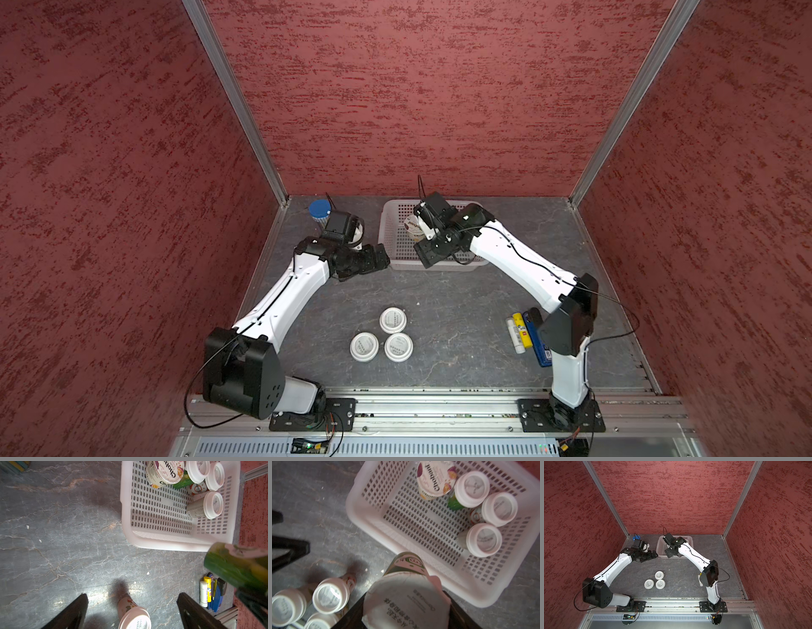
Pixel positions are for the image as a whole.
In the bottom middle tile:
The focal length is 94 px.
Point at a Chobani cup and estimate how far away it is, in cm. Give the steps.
Position in the image: (435, 478)
Edges: (416, 480), (455, 480)
Size in pixels = 455 - 416 = 39 px
Physical size ≈ 9.3 cm
Depth = focal length · physical size / size in pixels = 94 · 9.3 / 39 = 22.4 cm
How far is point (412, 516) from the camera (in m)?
0.29
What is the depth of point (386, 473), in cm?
21.9
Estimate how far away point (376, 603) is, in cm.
6.4
